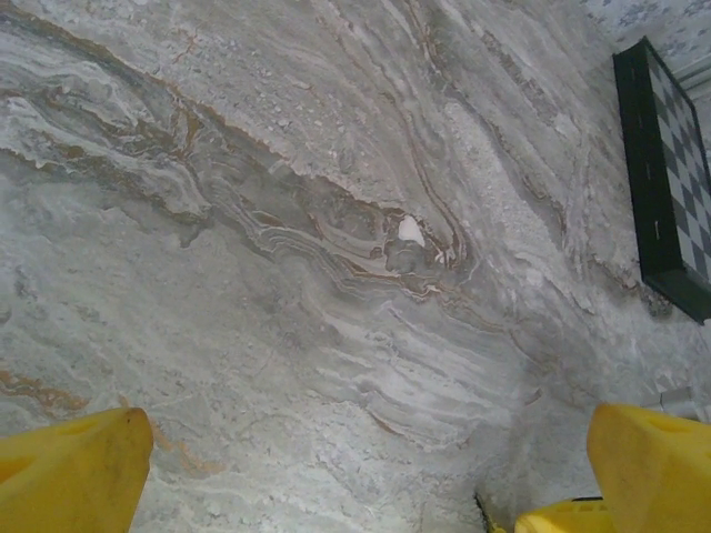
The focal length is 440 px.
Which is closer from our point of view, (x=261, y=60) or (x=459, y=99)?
(x=261, y=60)

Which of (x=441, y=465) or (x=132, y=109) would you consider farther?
(x=441, y=465)

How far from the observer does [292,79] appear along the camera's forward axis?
9.27 inches

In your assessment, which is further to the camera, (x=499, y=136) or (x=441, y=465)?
(x=499, y=136)

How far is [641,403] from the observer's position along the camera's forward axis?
1.323 feet

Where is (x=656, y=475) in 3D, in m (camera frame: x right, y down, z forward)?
(0.051, 0.036, 0.074)

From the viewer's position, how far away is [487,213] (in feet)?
1.049

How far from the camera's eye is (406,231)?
262 millimetres

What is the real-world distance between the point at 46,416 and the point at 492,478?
228 mm

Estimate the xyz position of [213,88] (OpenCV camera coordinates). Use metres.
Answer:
(-0.069, -0.084, 0.204)

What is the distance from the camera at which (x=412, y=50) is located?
0.312 metres

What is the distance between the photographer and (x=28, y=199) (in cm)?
14.8

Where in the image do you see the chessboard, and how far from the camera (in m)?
(667, 189), 0.488 m

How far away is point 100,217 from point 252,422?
0.099m

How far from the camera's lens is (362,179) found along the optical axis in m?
0.250

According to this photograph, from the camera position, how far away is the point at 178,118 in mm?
189

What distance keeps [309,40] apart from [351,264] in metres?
0.134

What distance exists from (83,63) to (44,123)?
3.2 centimetres
